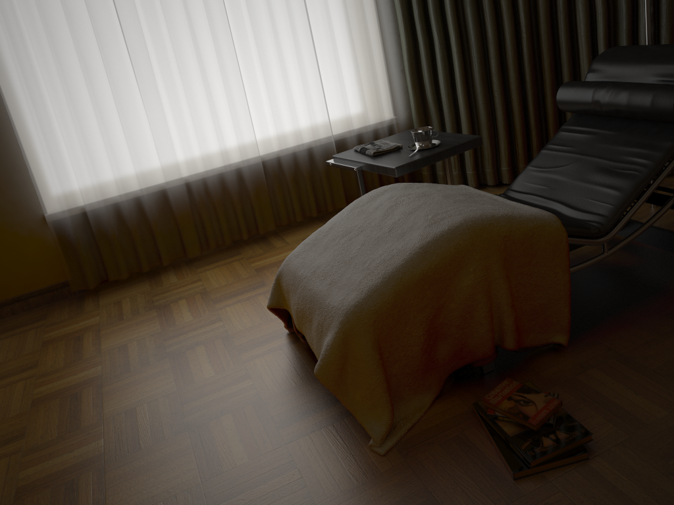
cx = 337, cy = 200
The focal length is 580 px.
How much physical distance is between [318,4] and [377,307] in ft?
7.16

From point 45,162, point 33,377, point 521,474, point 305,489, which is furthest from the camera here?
point 45,162

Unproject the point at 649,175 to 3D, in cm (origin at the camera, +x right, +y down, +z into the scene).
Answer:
(108, -9, 200)

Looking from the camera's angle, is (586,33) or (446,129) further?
(446,129)

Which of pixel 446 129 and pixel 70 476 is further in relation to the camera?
pixel 446 129

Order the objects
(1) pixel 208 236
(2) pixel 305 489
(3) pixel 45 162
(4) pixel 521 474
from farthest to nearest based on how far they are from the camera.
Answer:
1. (1) pixel 208 236
2. (3) pixel 45 162
3. (2) pixel 305 489
4. (4) pixel 521 474

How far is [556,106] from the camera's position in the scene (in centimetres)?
330

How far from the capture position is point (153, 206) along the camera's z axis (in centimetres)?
315

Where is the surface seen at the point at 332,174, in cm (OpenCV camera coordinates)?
(-3, -16, 352)

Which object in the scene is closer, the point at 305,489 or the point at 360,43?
the point at 305,489

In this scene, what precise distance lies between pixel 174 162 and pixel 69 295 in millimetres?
933

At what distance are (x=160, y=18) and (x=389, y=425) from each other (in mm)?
2326

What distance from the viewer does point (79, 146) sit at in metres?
2.95

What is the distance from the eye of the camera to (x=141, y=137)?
121 inches

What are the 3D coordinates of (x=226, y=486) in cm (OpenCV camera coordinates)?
(-31, 79, 161)

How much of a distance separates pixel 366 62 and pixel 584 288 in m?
1.88

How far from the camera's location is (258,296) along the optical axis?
271 centimetres

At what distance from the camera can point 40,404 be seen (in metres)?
2.20

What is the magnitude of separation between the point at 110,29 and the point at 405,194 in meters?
1.81

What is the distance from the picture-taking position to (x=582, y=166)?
7.37ft

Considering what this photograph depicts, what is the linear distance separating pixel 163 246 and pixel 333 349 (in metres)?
1.83

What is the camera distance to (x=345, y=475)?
1.56 m

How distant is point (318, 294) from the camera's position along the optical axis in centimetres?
182
